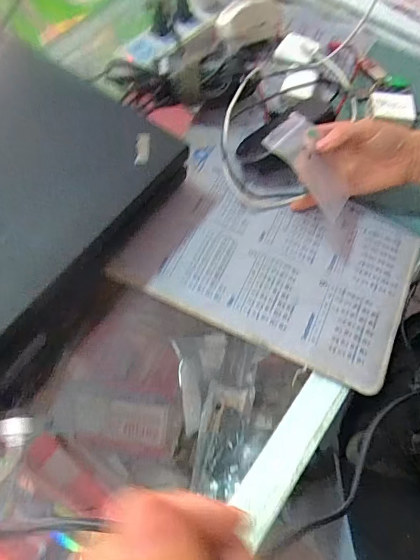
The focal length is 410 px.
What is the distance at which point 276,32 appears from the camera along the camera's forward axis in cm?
54.2

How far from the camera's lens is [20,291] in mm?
326

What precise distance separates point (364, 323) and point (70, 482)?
34.9 centimetres

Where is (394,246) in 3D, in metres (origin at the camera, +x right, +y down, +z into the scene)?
(0.194, -0.035, 0.428)

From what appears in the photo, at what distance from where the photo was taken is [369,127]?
388 mm

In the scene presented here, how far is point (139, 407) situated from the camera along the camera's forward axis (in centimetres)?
54.5

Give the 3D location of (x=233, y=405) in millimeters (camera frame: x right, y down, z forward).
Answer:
(34, 182, 579)

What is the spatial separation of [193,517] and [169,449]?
0.455 meters

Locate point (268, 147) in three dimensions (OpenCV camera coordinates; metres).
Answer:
(0.053, -0.118, 0.369)

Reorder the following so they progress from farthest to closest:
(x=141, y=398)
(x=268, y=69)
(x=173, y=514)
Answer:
(x=141, y=398) → (x=268, y=69) → (x=173, y=514)

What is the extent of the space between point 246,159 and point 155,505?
15.25 inches

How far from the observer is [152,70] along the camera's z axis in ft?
1.575

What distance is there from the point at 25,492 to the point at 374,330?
36.8 centimetres

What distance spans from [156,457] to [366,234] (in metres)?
0.389

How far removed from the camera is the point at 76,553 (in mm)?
353

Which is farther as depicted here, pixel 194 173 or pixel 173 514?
pixel 194 173

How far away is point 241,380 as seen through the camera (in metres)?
0.587

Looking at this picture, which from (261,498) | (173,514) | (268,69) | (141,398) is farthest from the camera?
(141,398)

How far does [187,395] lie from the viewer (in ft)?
1.864

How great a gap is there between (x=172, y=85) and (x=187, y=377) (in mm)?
372

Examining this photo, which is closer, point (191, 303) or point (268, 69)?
point (191, 303)

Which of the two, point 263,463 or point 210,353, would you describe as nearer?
point 263,463

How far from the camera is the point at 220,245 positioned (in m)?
0.420
